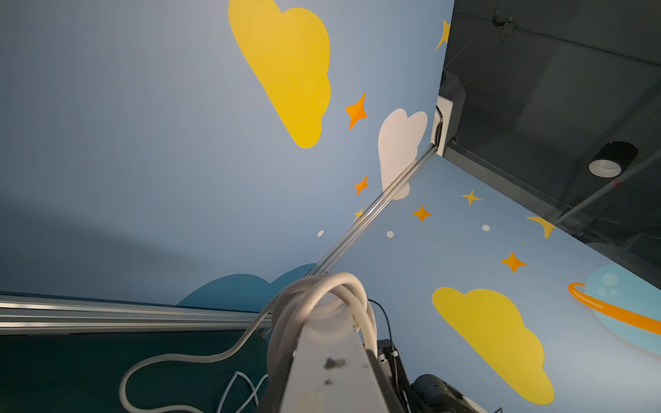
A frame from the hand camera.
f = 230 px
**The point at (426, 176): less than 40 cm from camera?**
No

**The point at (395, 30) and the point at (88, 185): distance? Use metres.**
Measured in 3D, the distance from the point at (395, 30) to the point at (88, 185) is 0.527 m.

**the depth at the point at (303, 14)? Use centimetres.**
The distance from the camera to the point at (303, 14) is 30.9 cm.

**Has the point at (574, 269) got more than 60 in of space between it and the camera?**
No

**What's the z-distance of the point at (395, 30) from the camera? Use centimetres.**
The camera is separated from the point at (395, 30) by 42.9 cm.

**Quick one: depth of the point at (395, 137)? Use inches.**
The distance between the lens and the point at (395, 137) is 26.1 in.

